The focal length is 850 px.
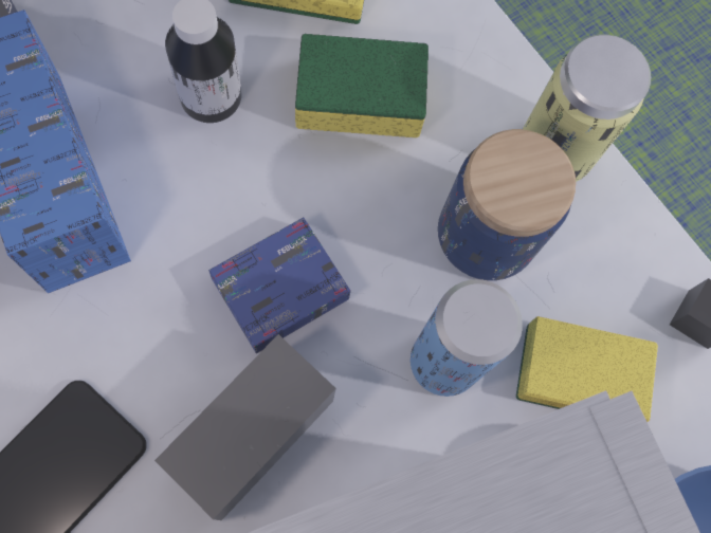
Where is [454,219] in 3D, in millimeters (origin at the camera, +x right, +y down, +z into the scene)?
(70, -33, 603)

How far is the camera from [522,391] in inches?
24.28

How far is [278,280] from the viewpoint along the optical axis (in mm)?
624

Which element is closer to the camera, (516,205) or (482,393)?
(516,205)

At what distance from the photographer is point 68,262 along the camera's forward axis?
600mm

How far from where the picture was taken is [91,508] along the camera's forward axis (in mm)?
587

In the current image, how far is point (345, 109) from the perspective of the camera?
655mm

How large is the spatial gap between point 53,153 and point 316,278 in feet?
0.665

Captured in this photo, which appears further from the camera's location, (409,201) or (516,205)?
(409,201)

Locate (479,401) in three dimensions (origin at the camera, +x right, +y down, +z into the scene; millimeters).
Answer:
(92, 100, 633)

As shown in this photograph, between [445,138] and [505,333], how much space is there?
9.28 inches

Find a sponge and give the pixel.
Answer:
[362, 86]

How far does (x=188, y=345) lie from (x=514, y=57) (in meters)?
0.362

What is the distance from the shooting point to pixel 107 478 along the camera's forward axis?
0.592m

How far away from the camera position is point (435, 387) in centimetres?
60.6

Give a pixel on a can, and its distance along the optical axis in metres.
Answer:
(466, 337), 0.509 metres

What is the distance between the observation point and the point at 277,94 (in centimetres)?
69.8

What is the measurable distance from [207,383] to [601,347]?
11.40 inches
